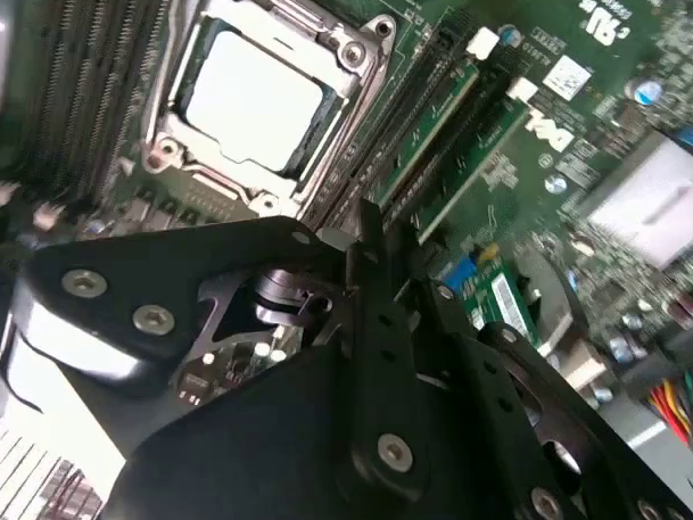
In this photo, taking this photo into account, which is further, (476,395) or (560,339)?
(560,339)

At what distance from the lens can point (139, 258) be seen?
84mm

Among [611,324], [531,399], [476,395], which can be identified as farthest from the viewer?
[611,324]

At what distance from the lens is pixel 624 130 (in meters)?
0.172

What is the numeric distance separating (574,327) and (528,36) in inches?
4.03

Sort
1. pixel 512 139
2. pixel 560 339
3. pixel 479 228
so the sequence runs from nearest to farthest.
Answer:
pixel 560 339 → pixel 512 139 → pixel 479 228

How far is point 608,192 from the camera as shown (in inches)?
6.97

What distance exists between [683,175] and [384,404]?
0.168m

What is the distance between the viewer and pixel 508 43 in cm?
15.3

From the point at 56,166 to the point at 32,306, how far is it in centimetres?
15.9

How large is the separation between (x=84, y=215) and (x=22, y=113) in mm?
48

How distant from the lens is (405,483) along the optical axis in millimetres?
61

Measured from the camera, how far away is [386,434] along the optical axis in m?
0.067

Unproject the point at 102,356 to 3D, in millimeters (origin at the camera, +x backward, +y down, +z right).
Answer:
(-68, 15, -37)

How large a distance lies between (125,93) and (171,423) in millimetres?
159

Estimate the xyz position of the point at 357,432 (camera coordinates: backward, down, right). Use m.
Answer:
(-0.065, 0.025, 0.002)

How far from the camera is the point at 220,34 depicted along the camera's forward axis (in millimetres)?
159

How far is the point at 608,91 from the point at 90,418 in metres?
0.189

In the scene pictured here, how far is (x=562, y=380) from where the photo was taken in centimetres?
11.4

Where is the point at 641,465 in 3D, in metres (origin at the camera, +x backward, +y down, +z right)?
(-0.091, 0.042, 0.060)

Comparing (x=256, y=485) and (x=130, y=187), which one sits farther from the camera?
(x=130, y=187)

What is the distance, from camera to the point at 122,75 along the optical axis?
174 mm

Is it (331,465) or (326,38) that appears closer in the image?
(331,465)
